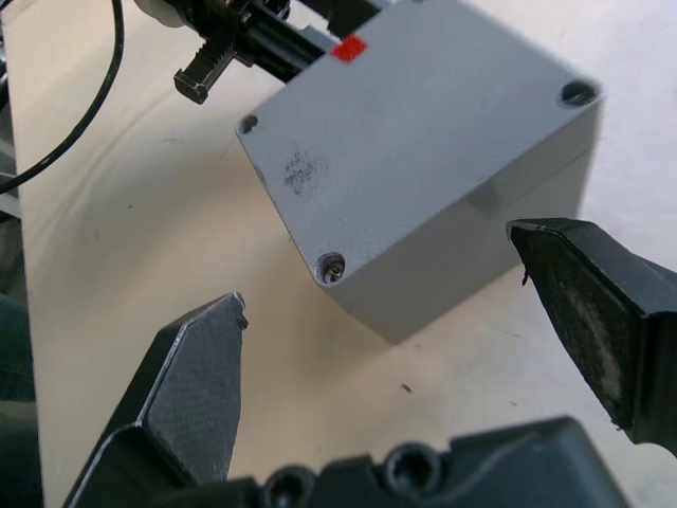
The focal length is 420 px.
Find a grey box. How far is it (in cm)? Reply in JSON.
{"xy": [398, 156], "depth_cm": 11.1}
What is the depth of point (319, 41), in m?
0.170
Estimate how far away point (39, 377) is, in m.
0.209
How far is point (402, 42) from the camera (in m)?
0.129
